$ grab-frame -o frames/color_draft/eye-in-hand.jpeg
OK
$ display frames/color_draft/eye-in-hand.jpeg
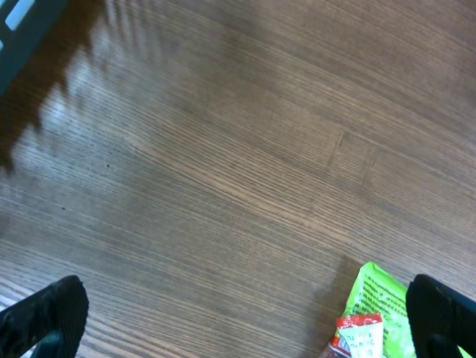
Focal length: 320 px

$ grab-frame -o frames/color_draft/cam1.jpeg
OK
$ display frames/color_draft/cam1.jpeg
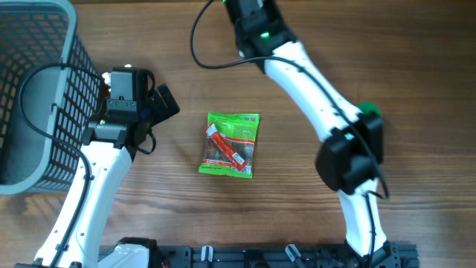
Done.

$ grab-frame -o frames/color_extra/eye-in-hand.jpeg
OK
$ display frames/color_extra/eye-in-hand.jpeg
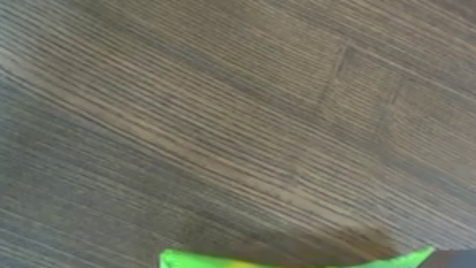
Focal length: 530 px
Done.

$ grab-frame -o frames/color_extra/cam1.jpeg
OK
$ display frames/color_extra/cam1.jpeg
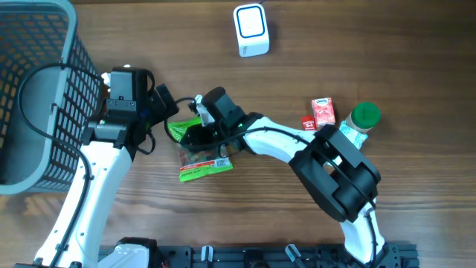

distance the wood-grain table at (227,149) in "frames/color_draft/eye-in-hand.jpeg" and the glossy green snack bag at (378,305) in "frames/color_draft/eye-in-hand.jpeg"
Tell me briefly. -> Looks like 6.9 in.
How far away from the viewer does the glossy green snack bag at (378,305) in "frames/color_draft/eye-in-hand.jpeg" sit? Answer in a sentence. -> Its depth is about 9.9 in.
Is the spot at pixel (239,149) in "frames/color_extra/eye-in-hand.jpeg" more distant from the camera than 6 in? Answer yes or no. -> yes
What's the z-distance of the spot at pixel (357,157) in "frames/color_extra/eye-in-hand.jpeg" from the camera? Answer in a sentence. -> The camera is 11.5 in from the spot at pixel (357,157) in "frames/color_extra/eye-in-hand.jpeg".
